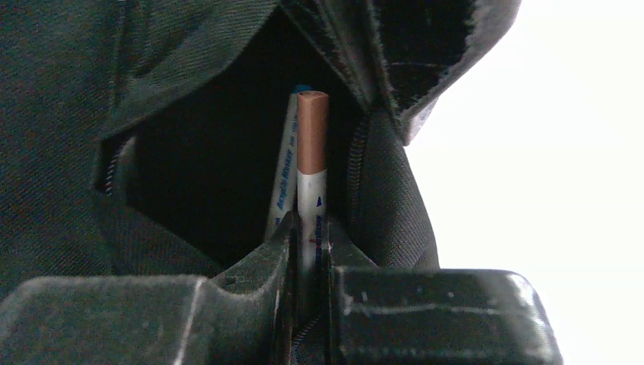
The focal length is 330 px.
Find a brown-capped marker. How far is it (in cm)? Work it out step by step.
Position in the image: (311, 122)
Edge pixels: (312, 90), (312, 173)
Size in the image = 173 − 90 = 83 px
Real size ≈ 3.0 cm
Distance from the camera = focal length × real size / size in the image = 330 × 3.0 / 83 = 11.9 cm
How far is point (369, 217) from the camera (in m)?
0.110
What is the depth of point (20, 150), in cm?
10.6
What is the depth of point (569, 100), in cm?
40.0
